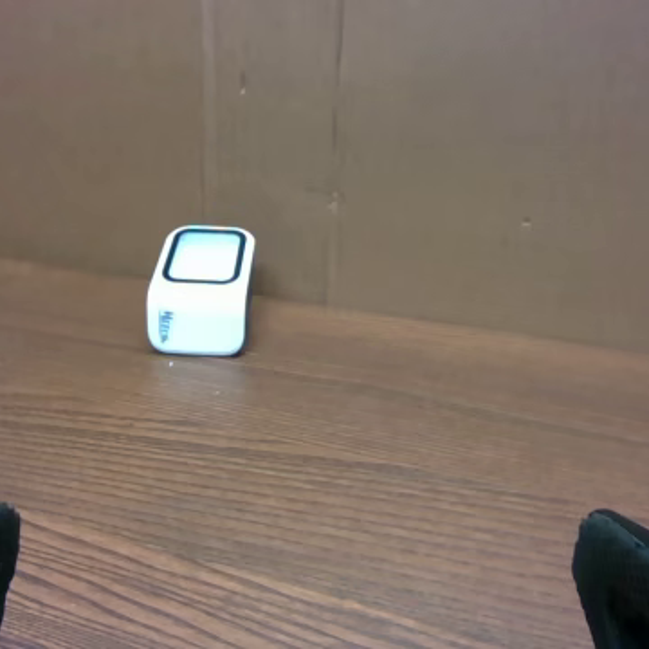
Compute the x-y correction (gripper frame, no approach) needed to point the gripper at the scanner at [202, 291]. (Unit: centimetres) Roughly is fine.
left 9, down 12

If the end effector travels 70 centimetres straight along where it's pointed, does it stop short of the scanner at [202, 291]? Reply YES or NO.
NO

